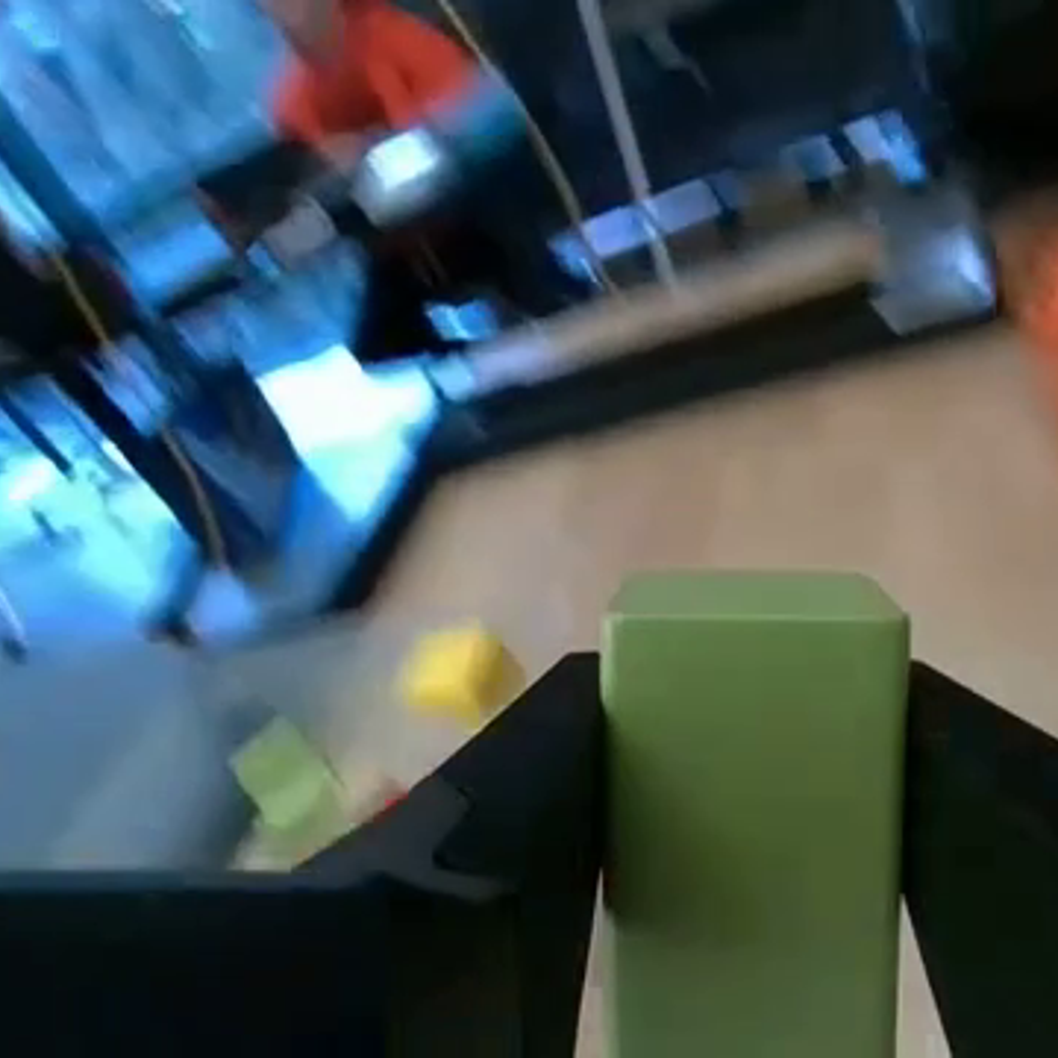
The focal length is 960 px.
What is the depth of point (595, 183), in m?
2.72
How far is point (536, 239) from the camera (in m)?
2.25
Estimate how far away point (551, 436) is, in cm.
55.8
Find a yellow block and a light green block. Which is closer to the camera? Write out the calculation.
Yellow block: pixel (459, 680), depth ≈ 32.6 cm
Light green block: pixel (753, 659), depth ≈ 8.8 cm
Compare the depths: 8.8 < 32.6
Closer: light green block
